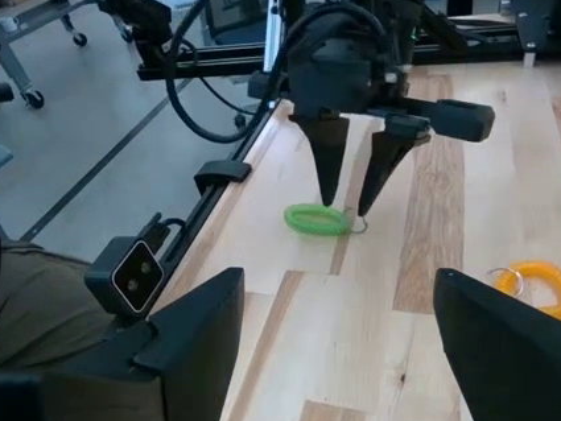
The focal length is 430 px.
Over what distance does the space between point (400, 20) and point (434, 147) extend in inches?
7.15

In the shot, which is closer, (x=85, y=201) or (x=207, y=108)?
(x=85, y=201)

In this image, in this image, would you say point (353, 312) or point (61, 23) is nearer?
point (353, 312)

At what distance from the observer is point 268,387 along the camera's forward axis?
27.1 cm

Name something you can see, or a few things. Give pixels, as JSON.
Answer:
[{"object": "orange coil ring", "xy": [543, 289]}]

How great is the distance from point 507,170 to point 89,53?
413.3 cm

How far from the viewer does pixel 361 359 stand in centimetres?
27.2

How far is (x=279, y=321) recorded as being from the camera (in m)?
0.31

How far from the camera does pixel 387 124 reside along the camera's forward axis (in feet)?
0.97

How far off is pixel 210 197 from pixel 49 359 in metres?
0.43

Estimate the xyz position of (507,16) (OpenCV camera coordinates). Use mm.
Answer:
(332, -284, 611)

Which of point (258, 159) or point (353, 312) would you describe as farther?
point (258, 159)

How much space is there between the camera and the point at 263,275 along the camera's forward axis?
34.6cm

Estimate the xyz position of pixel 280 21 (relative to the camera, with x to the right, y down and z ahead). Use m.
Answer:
(0.000, -0.253, 0.575)

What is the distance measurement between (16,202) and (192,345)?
2.47 meters

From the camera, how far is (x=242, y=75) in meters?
0.69

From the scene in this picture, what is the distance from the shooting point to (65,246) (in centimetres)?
182.4

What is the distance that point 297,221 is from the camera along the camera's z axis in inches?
15.01
